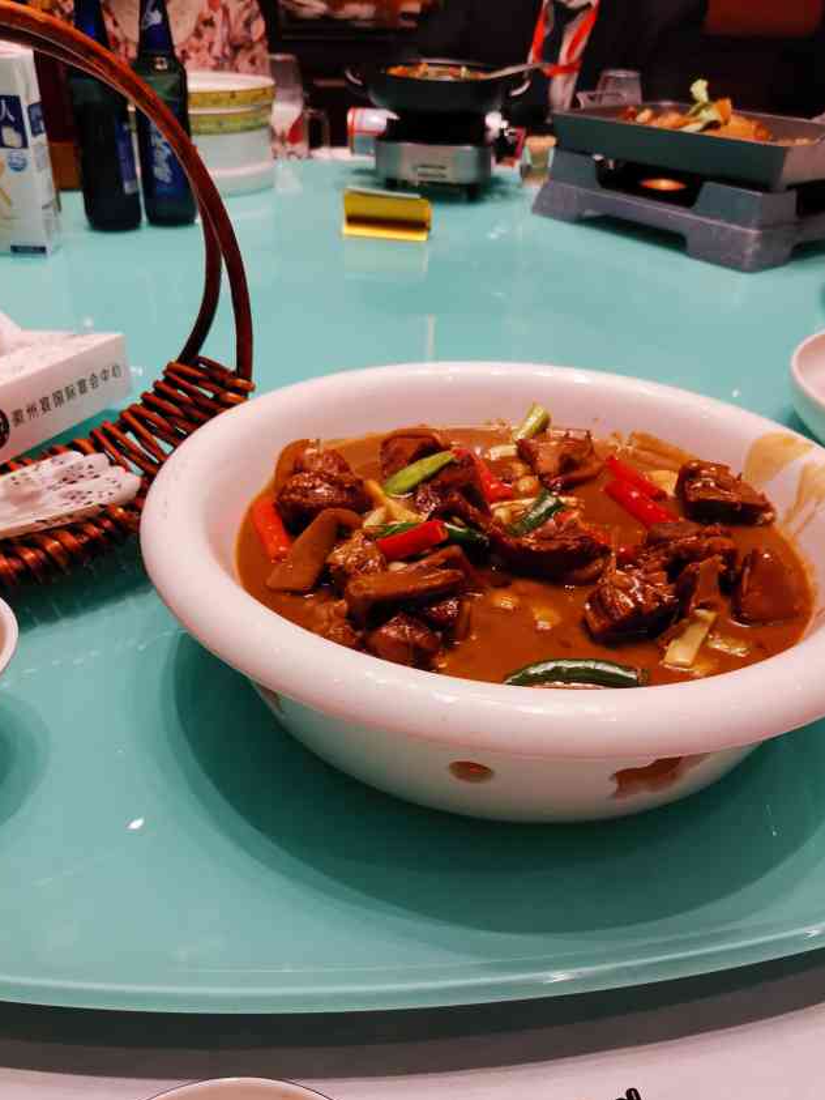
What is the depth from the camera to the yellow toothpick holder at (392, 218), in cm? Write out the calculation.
Edge pixels: (343, 211), (431, 218)
True span across the view ≈ 11.3 cm
Span in pixels = sqrt((431 - 343)^2 + (218 - 211)^2) = 88 px
Focal length ≈ 950 px
Distance from the camera = focal length * true span / span in pixels = 950 * 11.3 / 88 = 122.0 cm
